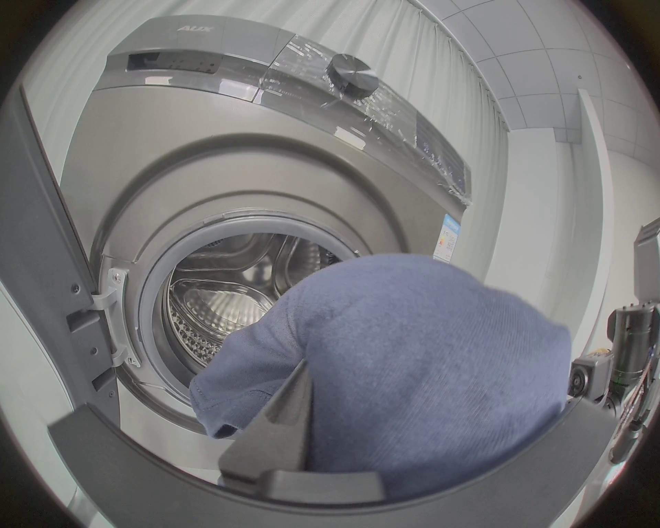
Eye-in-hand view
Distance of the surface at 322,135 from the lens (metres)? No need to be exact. 0.15
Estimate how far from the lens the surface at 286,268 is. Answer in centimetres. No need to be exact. 48
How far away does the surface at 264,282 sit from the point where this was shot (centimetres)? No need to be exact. 47
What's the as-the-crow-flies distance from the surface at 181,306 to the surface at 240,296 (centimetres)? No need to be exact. 17
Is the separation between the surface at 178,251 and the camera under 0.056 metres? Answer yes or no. no
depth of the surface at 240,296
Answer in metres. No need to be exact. 0.46
